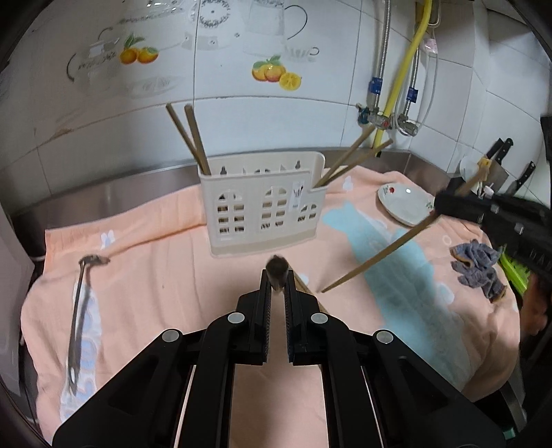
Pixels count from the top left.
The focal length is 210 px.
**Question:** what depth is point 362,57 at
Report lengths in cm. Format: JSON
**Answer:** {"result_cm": 34.2}

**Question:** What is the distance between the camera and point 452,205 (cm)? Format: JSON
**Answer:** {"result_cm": 11.4}

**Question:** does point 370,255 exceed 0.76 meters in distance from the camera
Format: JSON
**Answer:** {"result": false}

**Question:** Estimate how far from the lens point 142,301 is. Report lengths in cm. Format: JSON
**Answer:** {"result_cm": 24.1}

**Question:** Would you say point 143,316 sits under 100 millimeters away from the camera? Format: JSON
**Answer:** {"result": false}

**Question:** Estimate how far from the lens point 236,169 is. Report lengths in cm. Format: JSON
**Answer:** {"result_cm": 30.9}

